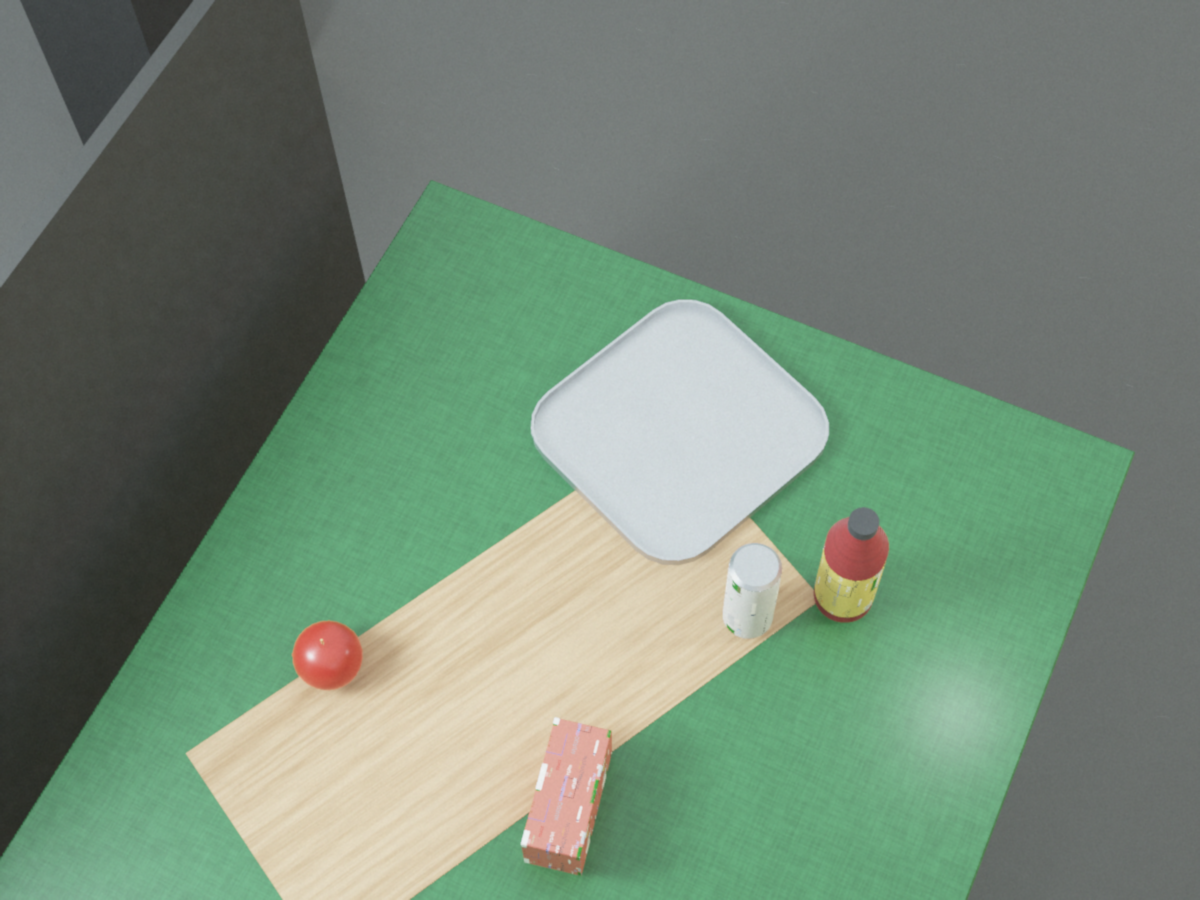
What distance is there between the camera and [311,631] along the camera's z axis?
5.930 ft

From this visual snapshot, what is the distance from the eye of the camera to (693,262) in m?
3.160

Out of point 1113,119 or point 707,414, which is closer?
point 707,414

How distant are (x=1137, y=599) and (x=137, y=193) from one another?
5.806 ft

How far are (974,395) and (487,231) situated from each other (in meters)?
0.605

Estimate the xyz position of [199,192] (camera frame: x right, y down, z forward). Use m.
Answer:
(-0.439, -0.282, 1.930)

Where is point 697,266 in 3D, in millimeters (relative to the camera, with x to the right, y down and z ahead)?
(175, -329, 3155)

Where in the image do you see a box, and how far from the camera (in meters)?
(567, 796), 1.716 meters

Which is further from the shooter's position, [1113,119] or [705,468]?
[1113,119]

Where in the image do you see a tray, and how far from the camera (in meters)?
[679, 431], 1.977 meters

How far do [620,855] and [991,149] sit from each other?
1.925m

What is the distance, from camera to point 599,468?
195.7 cm

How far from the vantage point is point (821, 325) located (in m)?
3.095

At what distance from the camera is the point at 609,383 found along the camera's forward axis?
6.586 feet

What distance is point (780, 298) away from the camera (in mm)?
3122

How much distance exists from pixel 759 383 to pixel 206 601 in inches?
25.94

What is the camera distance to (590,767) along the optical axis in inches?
68.10

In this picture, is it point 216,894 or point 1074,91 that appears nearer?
point 216,894

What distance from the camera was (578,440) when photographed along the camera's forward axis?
1973 mm
